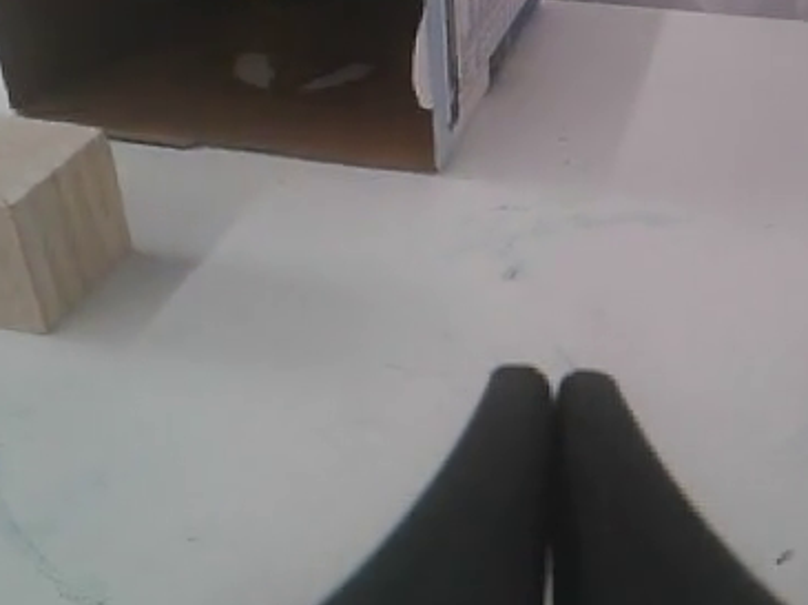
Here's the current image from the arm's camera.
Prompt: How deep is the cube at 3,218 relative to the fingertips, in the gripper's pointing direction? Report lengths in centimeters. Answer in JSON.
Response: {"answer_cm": 27.3}

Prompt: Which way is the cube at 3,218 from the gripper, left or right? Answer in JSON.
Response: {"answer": "left"}

